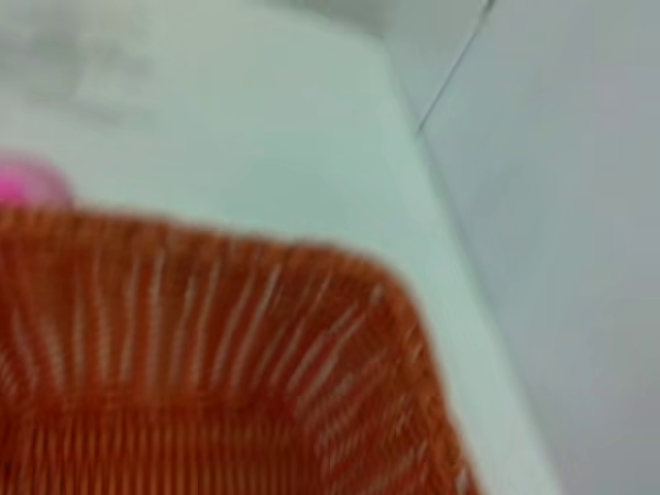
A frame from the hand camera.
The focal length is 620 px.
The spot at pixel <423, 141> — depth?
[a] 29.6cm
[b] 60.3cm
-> b
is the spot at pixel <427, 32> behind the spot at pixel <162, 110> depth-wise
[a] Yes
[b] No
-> a
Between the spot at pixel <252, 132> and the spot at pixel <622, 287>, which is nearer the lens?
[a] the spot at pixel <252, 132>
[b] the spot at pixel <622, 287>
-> b
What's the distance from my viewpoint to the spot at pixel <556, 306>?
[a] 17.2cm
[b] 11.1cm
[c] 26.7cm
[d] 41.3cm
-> d
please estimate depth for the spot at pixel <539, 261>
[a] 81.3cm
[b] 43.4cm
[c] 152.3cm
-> b
